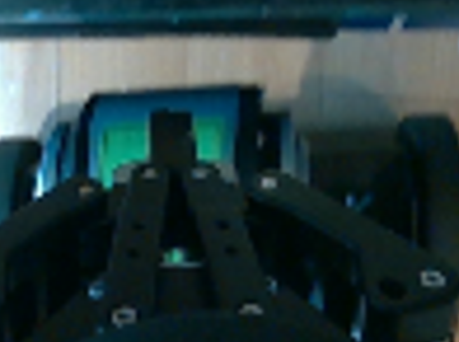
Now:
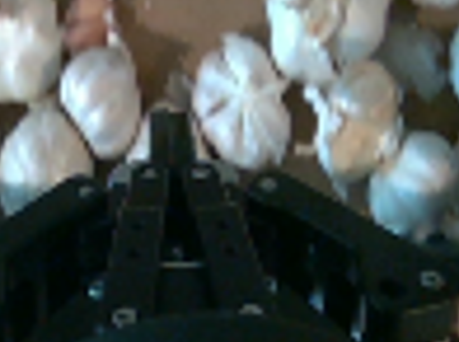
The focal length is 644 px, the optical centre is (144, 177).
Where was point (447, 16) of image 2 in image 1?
out of view
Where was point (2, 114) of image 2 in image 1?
out of view
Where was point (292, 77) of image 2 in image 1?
out of view
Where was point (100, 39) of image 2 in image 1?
out of view
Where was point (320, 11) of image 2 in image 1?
out of view
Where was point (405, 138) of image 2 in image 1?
out of view
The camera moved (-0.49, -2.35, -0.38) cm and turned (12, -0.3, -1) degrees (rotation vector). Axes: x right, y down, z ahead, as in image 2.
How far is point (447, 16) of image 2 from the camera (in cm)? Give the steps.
In image 1: out of view, so can't triangulate
Estimated depth ≈ 28.1 cm
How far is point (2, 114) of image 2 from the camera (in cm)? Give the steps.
In image 1: out of view, so can't triangulate
Estimated depth ≈ 30.6 cm
